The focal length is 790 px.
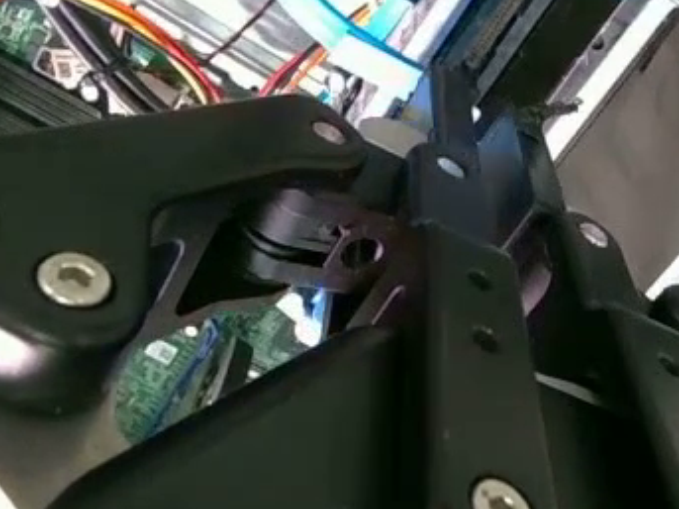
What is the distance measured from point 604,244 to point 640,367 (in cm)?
3.3

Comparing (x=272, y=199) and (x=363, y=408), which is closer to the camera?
(x=363, y=408)

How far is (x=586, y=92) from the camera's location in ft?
0.569

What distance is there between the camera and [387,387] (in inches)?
3.21

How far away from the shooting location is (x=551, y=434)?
0.085 meters

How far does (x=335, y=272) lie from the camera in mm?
116

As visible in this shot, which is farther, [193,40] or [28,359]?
[193,40]

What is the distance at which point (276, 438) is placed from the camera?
0.072m

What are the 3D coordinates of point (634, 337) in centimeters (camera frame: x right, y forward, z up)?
(3.6, 9.4, -1.0)

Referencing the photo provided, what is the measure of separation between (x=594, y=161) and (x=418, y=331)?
244mm

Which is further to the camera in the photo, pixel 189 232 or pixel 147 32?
pixel 147 32

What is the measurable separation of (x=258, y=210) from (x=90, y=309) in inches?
1.50

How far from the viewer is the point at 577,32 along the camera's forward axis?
0.549ft

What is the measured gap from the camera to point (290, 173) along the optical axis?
0.101 meters

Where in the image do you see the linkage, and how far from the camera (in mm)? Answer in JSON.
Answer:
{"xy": [456, 304], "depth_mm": 86}

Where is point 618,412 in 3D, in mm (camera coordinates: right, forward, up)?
(32, 89, -18)

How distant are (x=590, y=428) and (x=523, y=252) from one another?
0.042m

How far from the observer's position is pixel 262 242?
111 millimetres
